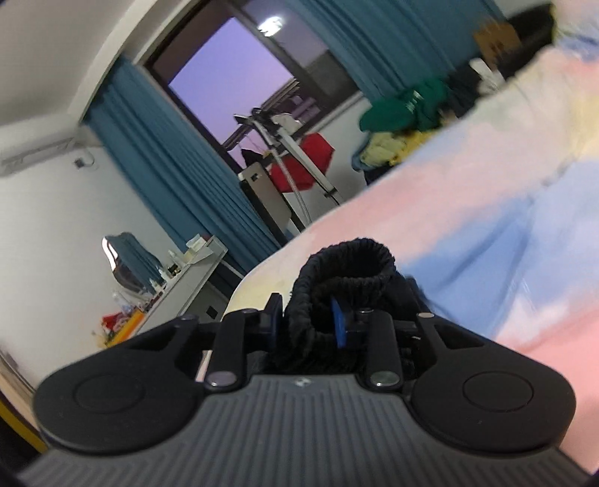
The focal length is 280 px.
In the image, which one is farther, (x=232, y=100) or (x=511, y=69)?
(x=232, y=100)

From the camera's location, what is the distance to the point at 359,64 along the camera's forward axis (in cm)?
153.3

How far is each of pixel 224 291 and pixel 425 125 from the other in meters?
2.05

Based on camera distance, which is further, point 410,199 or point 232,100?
point 232,100

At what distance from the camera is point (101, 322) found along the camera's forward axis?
53.33 inches

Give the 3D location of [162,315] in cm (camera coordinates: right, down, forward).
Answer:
(-79.7, 43.7, 138.1)

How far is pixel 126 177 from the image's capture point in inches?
86.31

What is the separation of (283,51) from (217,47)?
568 mm

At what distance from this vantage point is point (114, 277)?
162.5cm

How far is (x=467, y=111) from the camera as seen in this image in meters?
1.15

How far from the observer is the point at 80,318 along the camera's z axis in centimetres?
124.7

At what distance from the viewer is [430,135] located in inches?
53.81

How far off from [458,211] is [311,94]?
1811mm

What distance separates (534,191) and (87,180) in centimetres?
267.4

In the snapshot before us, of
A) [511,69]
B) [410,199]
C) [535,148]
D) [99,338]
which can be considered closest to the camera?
[535,148]

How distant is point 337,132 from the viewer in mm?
1859

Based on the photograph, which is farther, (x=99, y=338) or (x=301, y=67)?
(x=301, y=67)

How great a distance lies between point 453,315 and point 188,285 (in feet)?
5.51

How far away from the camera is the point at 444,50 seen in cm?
139.4

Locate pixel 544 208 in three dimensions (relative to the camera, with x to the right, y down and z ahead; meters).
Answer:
(0.324, -0.039, 0.273)

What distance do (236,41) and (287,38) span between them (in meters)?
0.42

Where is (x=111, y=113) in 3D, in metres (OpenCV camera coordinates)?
(-1.789, -1.143, 1.938)

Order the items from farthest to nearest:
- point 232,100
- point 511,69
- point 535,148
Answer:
1. point 232,100
2. point 511,69
3. point 535,148
